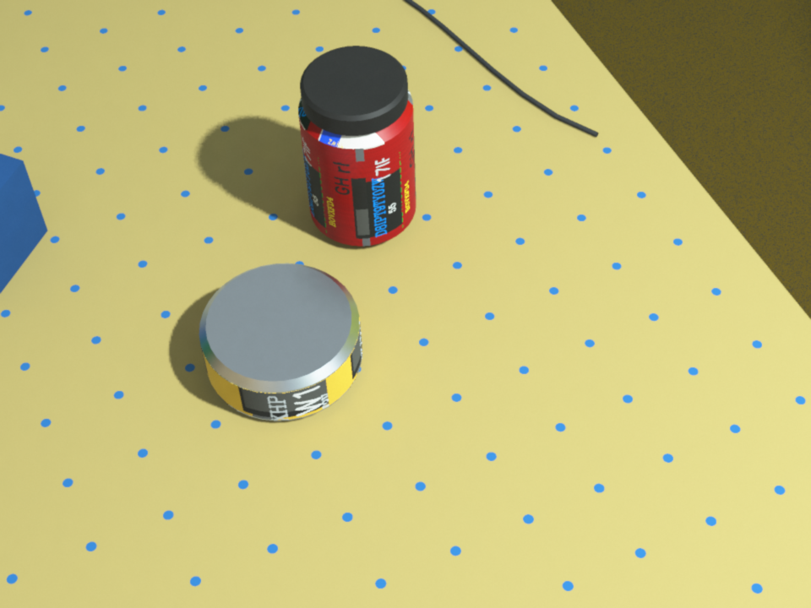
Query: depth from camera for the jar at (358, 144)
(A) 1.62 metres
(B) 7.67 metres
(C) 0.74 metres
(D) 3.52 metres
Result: (C)
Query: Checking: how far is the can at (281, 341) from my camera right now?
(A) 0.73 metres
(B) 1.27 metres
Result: (A)
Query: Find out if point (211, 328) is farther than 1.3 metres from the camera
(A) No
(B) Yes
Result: (A)
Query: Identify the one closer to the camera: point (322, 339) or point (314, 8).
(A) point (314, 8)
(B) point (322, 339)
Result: (B)
